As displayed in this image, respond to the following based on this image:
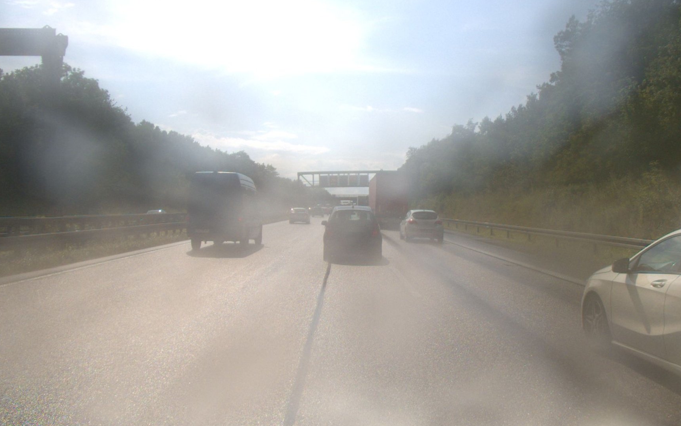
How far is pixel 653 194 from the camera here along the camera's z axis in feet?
87.9

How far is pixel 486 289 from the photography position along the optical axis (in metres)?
11.9

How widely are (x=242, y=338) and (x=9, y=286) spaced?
7.03 metres

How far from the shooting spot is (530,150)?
58.4 meters

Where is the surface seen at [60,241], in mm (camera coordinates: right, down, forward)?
(-7522, 734, 17364)

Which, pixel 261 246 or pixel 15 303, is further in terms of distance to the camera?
pixel 261 246

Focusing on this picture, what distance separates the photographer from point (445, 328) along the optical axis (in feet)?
27.1

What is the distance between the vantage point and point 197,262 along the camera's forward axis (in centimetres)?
1762

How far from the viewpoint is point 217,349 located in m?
6.85

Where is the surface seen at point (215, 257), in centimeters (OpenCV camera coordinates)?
(-377, 128, 1934)

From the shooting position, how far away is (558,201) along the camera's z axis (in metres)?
37.7

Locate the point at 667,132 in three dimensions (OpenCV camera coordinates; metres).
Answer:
(16.78, -3.92, 32.11)

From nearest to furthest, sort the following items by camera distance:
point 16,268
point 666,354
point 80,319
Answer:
point 666,354, point 80,319, point 16,268

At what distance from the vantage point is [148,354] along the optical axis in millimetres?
6726

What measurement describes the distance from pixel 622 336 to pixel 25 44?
63.3ft

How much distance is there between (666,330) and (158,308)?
22.5 feet

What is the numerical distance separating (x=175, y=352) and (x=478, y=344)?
331cm

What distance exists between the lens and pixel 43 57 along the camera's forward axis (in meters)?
20.3

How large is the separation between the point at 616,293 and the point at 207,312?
225 inches

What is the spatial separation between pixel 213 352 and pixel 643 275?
4.33 meters

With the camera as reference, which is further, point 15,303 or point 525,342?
point 15,303

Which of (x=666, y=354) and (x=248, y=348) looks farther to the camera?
(x=248, y=348)

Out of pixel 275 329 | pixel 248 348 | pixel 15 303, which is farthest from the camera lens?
pixel 15 303
